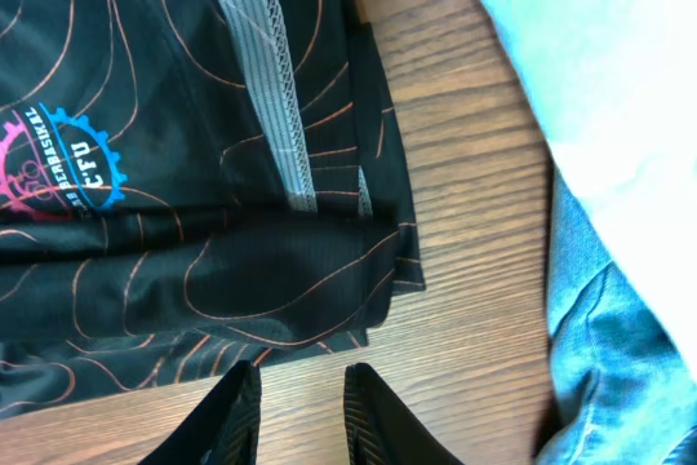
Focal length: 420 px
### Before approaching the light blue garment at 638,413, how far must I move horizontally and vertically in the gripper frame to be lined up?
right 0.163 m, then down 0.093 m

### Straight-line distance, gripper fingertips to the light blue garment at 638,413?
0.203 m

